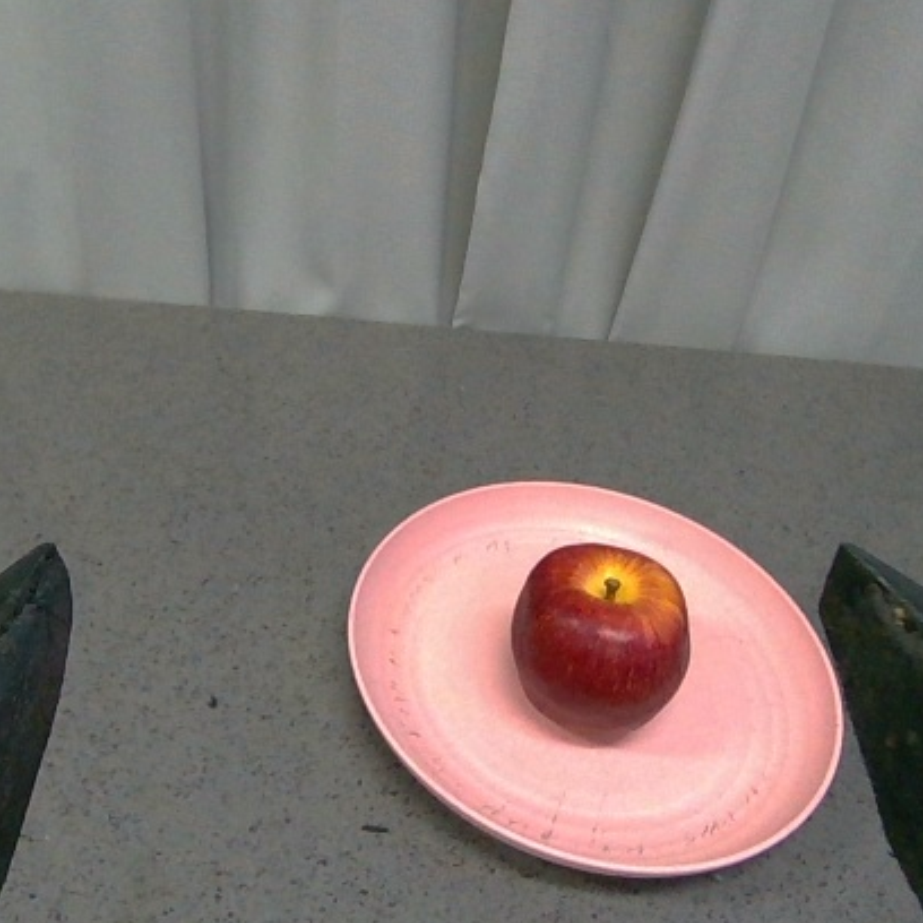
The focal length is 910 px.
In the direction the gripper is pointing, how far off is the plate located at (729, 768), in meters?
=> 0.19 m
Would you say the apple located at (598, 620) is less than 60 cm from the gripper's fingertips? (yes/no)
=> yes
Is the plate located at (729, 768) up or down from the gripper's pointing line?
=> down
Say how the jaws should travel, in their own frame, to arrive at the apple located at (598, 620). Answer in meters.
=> right: 0.09 m, down: 0.20 m, forward: 0.20 m
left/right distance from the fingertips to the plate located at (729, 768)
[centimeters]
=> right: 16 cm
